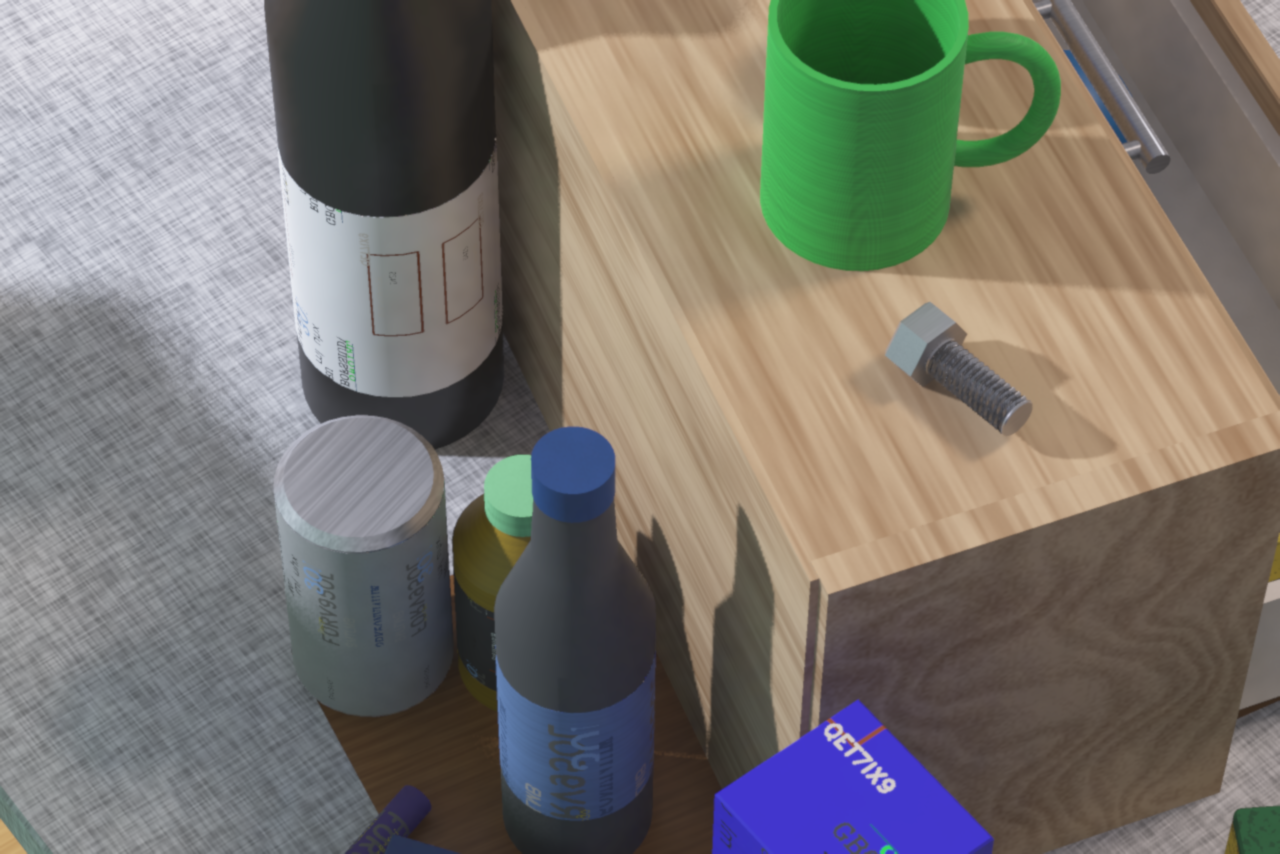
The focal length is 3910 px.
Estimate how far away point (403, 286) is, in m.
1.579
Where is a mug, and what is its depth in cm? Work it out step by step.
Location: (882, 140)
Edges: (763, 135), (1043, 135)
Span in the image = 1043 - 763 = 280 px
Real span: about 10.4 cm
Distance from the camera = focal length * real span / span in the image = 3910 * 10.4 / 280 = 145.2 cm
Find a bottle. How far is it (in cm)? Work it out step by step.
Location: (575, 664)
Edges: (496, 640), (654, 640)
Span in the image = 654 - 496 = 158 px
Real span: about 5.8 cm
Distance from the camera = focal length * real span / span in the image = 3910 * 5.8 / 158 = 143.5 cm
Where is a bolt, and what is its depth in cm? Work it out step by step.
Location: (956, 368)
Edges: (899, 322), (1022, 424)
Span in the image = sqrt((1022 - 899)^2 + (424 - 322)^2) = 160 px
Real span: about 5.7 cm
Distance from the camera = focal length * real span / span in the image = 3910 * 5.7 / 160 = 139.3 cm
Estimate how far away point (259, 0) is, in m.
1.830
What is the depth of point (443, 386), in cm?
163.8
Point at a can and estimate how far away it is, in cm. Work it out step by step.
Location: (365, 564)
Edges: (283, 575), (448, 556)
Span in the image = sqrt((448 - 283)^2 + (575 - 556)^2) = 166 px
Real span: about 6.5 cm
Distance from the camera = focal length * real span / span in the image = 3910 * 6.5 / 166 = 153.1 cm
